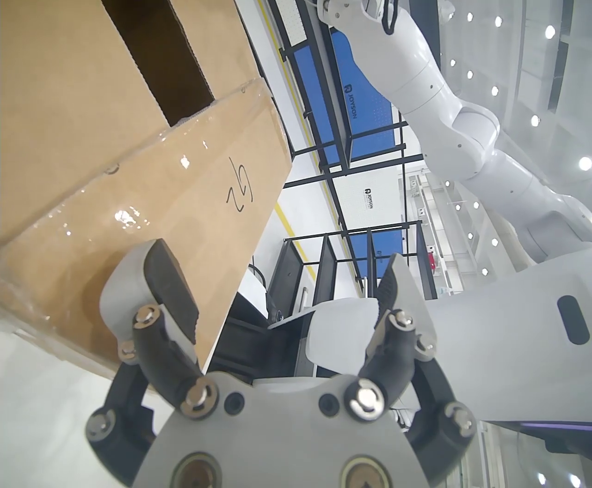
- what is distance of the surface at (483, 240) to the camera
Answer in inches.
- around 143.6 inches
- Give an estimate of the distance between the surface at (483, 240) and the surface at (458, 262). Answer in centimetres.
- around 53.9 centimetres
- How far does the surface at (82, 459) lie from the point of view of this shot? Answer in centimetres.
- around 18.3 centimetres
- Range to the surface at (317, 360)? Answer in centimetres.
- around 50.2 centimetres
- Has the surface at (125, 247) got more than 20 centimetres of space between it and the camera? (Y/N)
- N
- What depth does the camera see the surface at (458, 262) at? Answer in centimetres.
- around 382.6 centimetres
